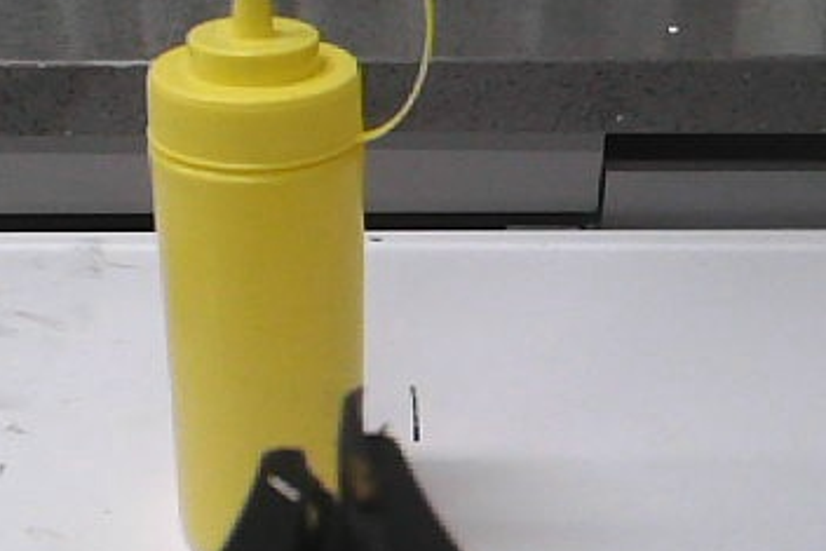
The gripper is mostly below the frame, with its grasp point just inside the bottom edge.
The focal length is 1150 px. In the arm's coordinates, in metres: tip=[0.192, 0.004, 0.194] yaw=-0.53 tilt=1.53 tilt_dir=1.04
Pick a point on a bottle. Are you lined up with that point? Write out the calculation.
Bottle: at (254, 301)
Going straight down, the gripper lands: below the image
Error right in the image ≈ -0.024 m
Error up in the image ≈ 0.193 m
Image right, in the arm's axes = (cos(yaw), sin(yaw)) = (cos(-0.53), sin(-0.53)) = (0.863, -0.506)
Image up, in the arm's axes = (-sin(yaw), cos(yaw)) = (0.506, 0.863)
Move = error right * image right + error up * image up = -0.024 * (0.863, -0.506) + 0.193 * (0.506, 0.863) = (0.077, 0.179) m
New position = tip + move = (0.192, 0.004) + (0.077, 0.179) = (0.269, 0.183) m
Length of the move = sqrt(0.077^2 + 0.179^2) = 0.195 m
Lined up (within 0.02 m)? 0.195 >= 0.02, so no
